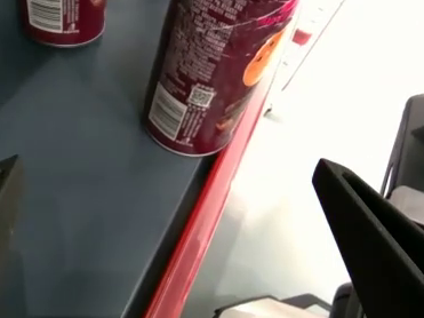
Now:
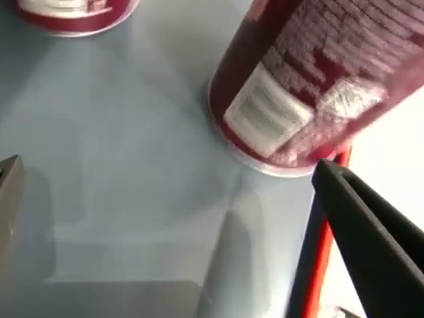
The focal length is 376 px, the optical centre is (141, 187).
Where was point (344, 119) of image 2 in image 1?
[202, 108]
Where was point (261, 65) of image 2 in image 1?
[159, 80]
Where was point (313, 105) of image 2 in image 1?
[185, 102]
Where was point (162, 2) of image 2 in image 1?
[121, 54]
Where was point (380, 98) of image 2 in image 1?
[215, 96]
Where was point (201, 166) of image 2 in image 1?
[133, 145]
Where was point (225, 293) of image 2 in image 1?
[138, 213]
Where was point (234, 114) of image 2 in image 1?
[152, 113]
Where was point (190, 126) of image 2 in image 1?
[129, 123]
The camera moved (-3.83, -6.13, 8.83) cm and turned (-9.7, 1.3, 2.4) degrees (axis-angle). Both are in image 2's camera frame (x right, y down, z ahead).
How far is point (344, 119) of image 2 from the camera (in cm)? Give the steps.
Same point in image 1: (202, 108)
Lens distortion: small
Without the rotation = (202, 108) rotated by (9.7, -1.3, -2.4) degrees = (191, 36)
Shift in x = 191 - 344 = -153 px
Pixels from centre = 191 - 141 = 50 px
Depth = (focal length * move right - pixels from centre * move ahead) / shift = (376 * (-3.83) - 50 * 8.83) / (-153) = (-1440.08 - 441.5) / (-153) = -1881.58 / (-153) = 12.3 cm
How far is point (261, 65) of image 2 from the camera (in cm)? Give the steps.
Same point in image 1: (159, 80)
Lens distortion: small
Without the rotation = (159, 80) rotated by (9.7, -1.3, -2.4) degrees = (145, 7)
Shift in x = 145 - 261 = -116 px
Pixels from centre = 145 - 141 = 4 px
Depth = (focal length * move right - pixels from centre * move ahead) / shift = (376 * (-3.83) - 4 * 8.83) / (-116) = (-1440.08 - 35.32) / (-116) = -1475.4 / (-116) = 12.7 cm
